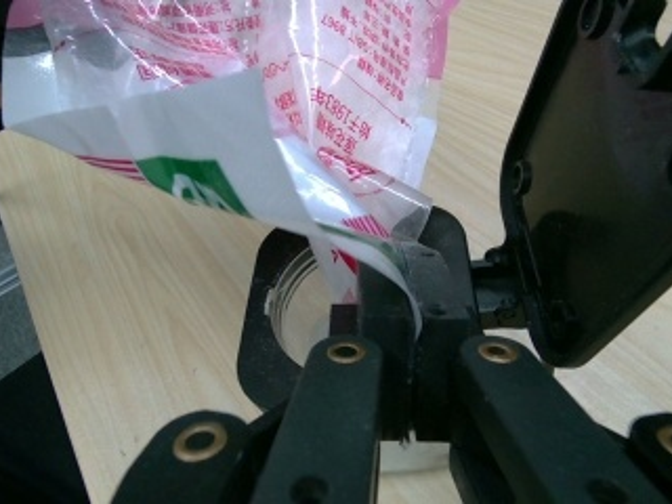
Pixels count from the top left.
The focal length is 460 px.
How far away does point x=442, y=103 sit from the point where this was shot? 33.0 cm.
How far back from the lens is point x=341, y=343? 7.5 cm.
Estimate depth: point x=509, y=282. 12.8 cm.
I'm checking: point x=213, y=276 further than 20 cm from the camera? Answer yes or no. Yes.
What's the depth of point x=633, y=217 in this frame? 7.9 cm.
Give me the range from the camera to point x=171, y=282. 27.9 cm.
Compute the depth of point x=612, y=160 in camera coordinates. 8.8 cm.
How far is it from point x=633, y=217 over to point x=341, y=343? 5.7 cm.
